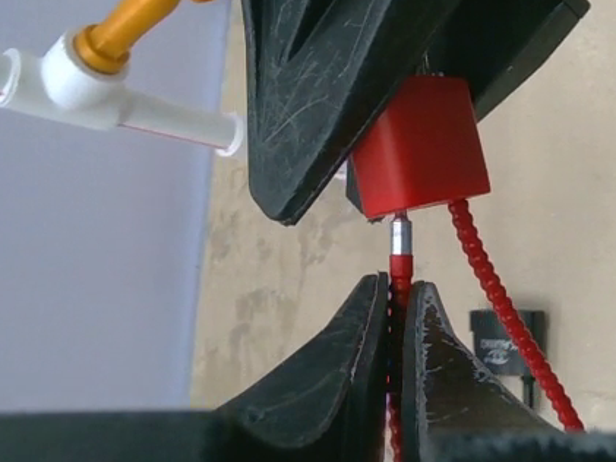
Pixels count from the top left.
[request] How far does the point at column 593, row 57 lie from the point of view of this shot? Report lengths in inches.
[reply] 17.6 in
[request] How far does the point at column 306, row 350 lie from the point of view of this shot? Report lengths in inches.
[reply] 4.0 in
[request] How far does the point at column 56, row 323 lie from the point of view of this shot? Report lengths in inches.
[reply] 28.9 in
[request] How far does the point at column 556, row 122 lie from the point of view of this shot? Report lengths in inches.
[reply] 18.3 in
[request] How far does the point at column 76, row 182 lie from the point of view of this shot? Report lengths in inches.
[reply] 29.4 in
